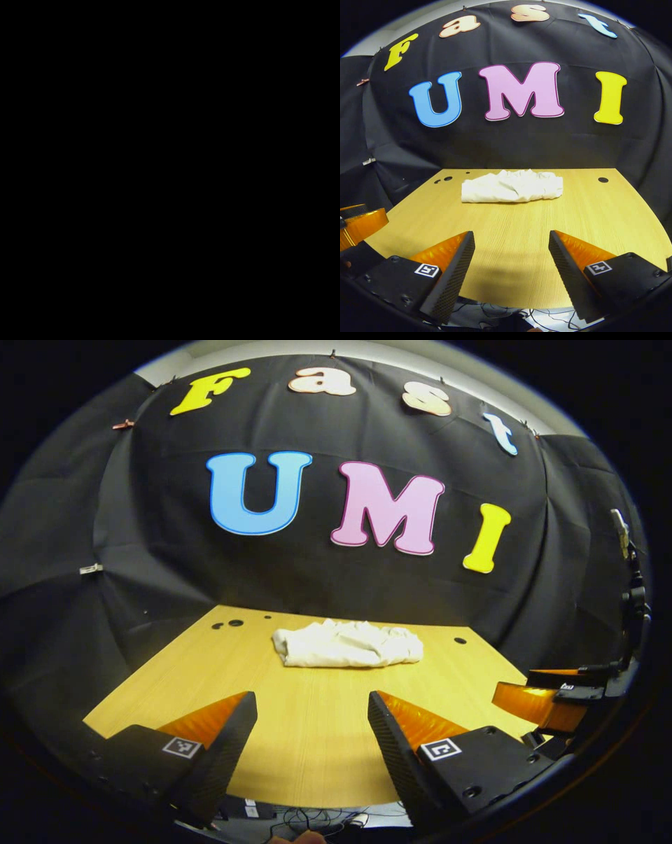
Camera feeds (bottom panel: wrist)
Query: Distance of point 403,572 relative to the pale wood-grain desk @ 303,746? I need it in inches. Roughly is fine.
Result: 25 inches
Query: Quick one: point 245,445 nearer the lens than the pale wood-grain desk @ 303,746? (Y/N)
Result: N
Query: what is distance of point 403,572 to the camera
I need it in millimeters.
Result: 740 millimeters
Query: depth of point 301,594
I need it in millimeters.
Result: 766 millimeters
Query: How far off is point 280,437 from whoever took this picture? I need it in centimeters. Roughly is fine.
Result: 54 centimeters
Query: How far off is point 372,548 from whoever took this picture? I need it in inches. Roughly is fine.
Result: 28 inches
